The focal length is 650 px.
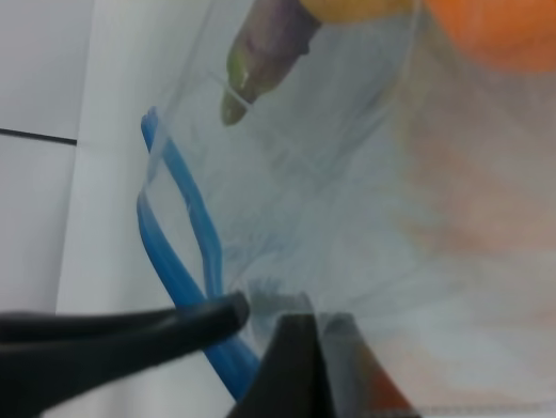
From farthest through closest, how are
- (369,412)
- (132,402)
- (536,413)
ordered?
(132,402), (536,413), (369,412)

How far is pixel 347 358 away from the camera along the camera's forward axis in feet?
0.322

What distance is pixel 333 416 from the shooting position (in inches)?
3.44

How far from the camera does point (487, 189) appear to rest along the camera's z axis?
0.235 meters

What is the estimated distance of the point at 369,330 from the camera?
267 millimetres

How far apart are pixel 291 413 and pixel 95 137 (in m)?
0.661

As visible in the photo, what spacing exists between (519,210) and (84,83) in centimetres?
62.8

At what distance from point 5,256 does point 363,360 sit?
74.7 centimetres

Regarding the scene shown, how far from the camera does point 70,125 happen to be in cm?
78.9

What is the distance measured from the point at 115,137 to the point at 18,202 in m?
0.195

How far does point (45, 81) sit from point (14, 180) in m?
0.119

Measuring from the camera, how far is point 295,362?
0.318 feet

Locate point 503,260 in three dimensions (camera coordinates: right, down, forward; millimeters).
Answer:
(79, 18, 227)

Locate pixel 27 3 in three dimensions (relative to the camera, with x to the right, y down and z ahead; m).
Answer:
(-0.285, -0.234, 0.751)

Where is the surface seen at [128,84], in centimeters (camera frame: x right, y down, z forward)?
(-14.4, -12.0, 63.1)

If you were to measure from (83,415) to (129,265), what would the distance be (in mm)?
155

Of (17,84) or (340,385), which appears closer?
(340,385)

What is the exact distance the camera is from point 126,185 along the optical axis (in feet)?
2.013

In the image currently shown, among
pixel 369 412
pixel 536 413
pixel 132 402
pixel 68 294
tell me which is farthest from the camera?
pixel 68 294

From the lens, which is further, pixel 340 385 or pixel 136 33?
pixel 136 33

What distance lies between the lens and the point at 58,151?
0.786 metres

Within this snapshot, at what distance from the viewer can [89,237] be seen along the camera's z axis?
69.7 centimetres

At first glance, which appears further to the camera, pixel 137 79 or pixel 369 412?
pixel 137 79
